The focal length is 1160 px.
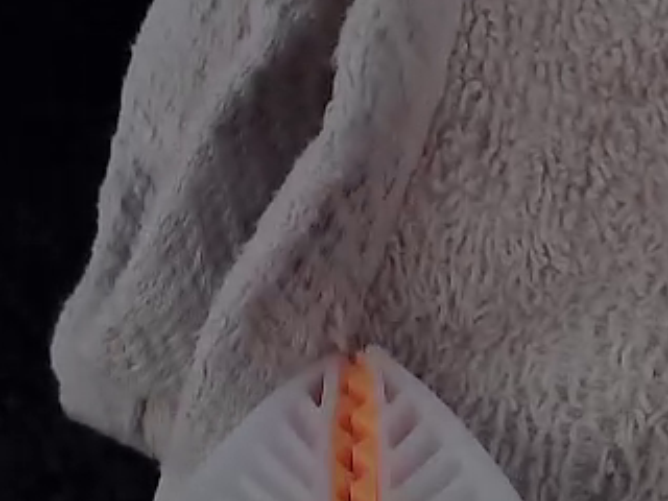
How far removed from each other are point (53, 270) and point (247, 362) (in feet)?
0.168

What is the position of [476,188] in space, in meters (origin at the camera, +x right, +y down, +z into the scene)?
(0.017, -0.007, 0.134)

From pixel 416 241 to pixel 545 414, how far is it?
0.083 feet

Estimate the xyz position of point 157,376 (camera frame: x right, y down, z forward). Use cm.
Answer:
(-2.1, 1.5, 13.6)

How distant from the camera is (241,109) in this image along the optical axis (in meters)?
0.132

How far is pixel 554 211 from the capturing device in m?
0.134

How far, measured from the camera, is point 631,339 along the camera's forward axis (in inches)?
5.20

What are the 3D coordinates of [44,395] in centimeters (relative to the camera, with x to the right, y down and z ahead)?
(-4.2, 2.2, 16.4)

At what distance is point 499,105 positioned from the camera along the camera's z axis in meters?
0.134

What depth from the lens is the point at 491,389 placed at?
0.132m

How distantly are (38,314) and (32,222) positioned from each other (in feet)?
0.046

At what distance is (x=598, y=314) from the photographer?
0.437 ft

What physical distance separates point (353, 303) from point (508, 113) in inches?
1.13

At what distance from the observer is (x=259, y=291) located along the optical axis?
4.99 inches

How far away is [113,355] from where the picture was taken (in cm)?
13.7

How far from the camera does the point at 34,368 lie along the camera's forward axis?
16.5 centimetres

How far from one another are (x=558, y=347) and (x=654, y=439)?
1.6cm

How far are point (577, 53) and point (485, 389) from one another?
41mm
